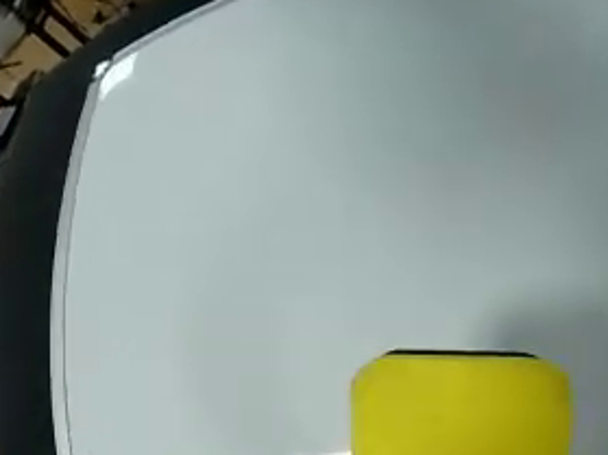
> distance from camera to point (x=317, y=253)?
~8.4 inches.
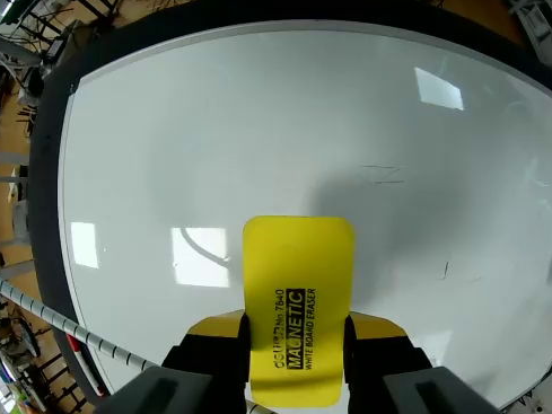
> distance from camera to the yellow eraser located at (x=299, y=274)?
~3.7 inches.
